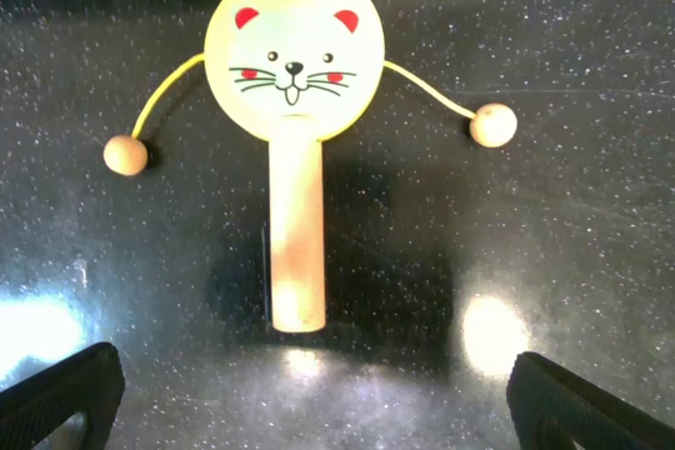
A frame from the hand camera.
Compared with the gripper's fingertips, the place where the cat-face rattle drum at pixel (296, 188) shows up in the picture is higher.
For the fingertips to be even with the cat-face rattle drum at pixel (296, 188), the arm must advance 2 centimetres.
